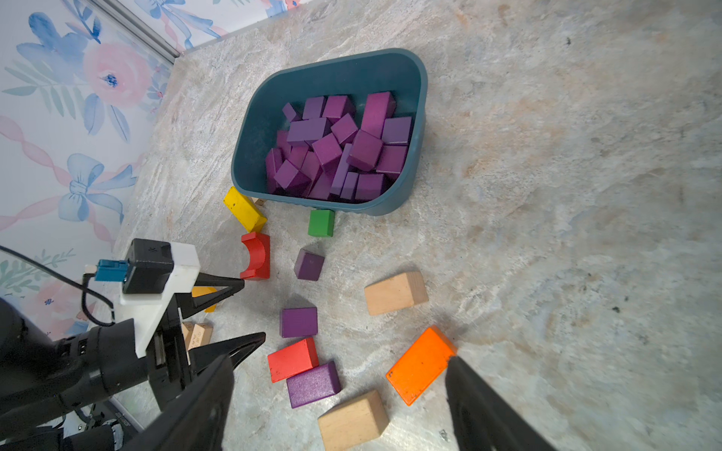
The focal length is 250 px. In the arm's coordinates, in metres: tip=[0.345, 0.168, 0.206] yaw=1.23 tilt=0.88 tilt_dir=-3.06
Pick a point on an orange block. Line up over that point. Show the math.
Orange block: pixel (422, 362)
Where the gripper would land: (424, 336)
Offset right in the picture ~ -0.003 m
Offset up in the picture ~ -0.020 m
Picture right, in the arm's axes = (cos(yaw), sin(yaw)) = (cos(1.23), sin(1.23)) = (0.334, 0.942)
Picture up, in the arm's axes = (-sin(yaw), cos(yaw)) = (-0.942, 0.334)
Move = offset right * picture right + offset up * picture up = -0.003 * (0.334, 0.942) + (-0.020) * (-0.942, 0.334) = (0.018, -0.010) m
Target = tip + move = (0.345, 0.168) + (0.018, -0.010) = (0.363, 0.158) m
Length of the move = sqrt(0.018**2 + (-0.010)**2) = 0.021 m
Lined up before moving (within 0.02 m)? 0.021 >= 0.02, so no
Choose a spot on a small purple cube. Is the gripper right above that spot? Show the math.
Small purple cube: pixel (312, 386)
Where the gripper would land: (424, 336)
Offset right in the picture ~ -0.129 m
Offset up in the picture ~ -0.054 m
Picture right, in the arm's axes = (cos(yaw), sin(yaw)) = (cos(1.23), sin(1.23)) = (0.334, 0.942)
Picture up, in the arm's axes = (-sin(yaw), cos(yaw)) = (-0.942, 0.334)
Move = offset right * picture right + offset up * picture up = -0.129 * (0.334, 0.942) + (-0.054) * (-0.942, 0.334) = (0.008, -0.140) m
Target = tip + move = (0.345, 0.168) + (0.008, -0.140) = (0.353, 0.028) m
Length of the move = sqrt(0.008**2 + (-0.140)**2) = 0.140 m
Lined up (within 0.02 m)? 0.140 >= 0.02, so no
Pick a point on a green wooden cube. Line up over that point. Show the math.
Green wooden cube: pixel (322, 217)
Where the gripper would land: (424, 336)
Offset right in the picture ~ -0.119 m
Offset up in the picture ~ 0.130 m
Picture right, in the arm's axes = (cos(yaw), sin(yaw)) = (cos(1.23), sin(1.23)) = (0.334, 0.942)
Picture up, in the arm's axes = (-sin(yaw), cos(yaw)) = (-0.942, 0.334)
Move = offset right * picture right + offset up * picture up = -0.119 * (0.334, 0.942) + 0.130 * (-0.942, 0.334) = (-0.162, -0.069) m
Target = tip + move = (0.345, 0.168) + (-0.162, -0.069) = (0.183, 0.099) m
Length of the move = sqrt((-0.162)**2 + (-0.069)**2) = 0.176 m
Lined up before moving (within 0.02 m)? 0.176 >= 0.02, so no
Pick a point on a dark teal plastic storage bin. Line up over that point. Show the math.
Dark teal plastic storage bin: pixel (389, 69)
Where the gripper would land: (424, 336)
Offset right in the picture ~ -0.006 m
Offset up in the picture ~ 0.251 m
Picture right, in the arm's axes = (cos(yaw), sin(yaw)) = (cos(1.23), sin(1.23)) = (0.334, 0.942)
Picture up, in the arm's axes = (-sin(yaw), cos(yaw)) = (-0.942, 0.334)
Move = offset right * picture right + offset up * picture up = -0.006 * (0.334, 0.942) + 0.251 * (-0.942, 0.334) = (-0.238, 0.078) m
Target = tip + move = (0.345, 0.168) + (-0.238, 0.078) = (0.107, 0.246) m
Length of the move = sqrt((-0.238)**2 + 0.078**2) = 0.250 m
Lined up before moving (within 0.02 m)? 0.250 >= 0.02, so no
